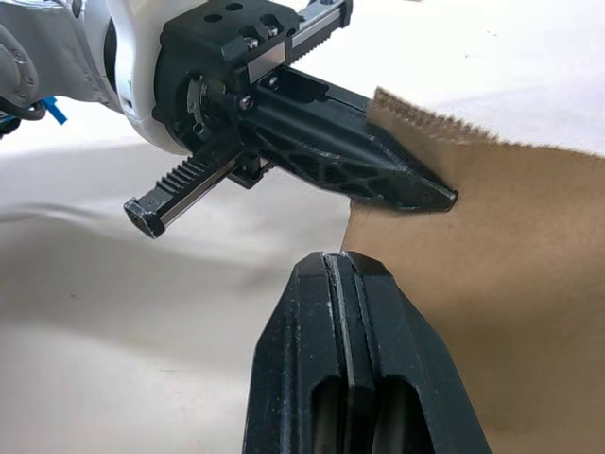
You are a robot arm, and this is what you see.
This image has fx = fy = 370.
(1) What distance is there between the spot at pixel (394, 117) and the spot at pixel (428, 210) in m?
Solution: Approximately 0.030 m
(2) Camera distance of the spot at pixel (503, 183) in m?
Solution: Approximately 0.100 m
(3) For the spot at pixel (385, 248) and the spot at pixel (185, 383), whose distance to the camera is larger?
Solution: The spot at pixel (185, 383)
(4) depth of the spot at pixel (302, 105)
In m, please.
Solution: Approximately 0.126 m
(5) quick check: the spot at pixel (394, 117) or the spot at pixel (348, 345) closer to cam?
Solution: The spot at pixel (348, 345)
